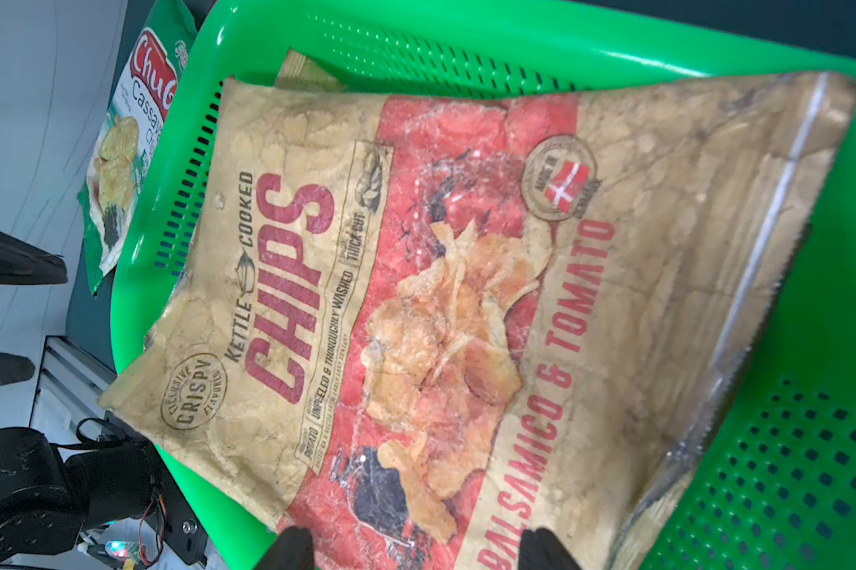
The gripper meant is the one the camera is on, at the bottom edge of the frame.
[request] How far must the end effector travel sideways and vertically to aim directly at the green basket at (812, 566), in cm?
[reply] 11.2 to the right, then 2.1 down
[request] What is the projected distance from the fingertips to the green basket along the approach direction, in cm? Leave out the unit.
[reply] 1.2
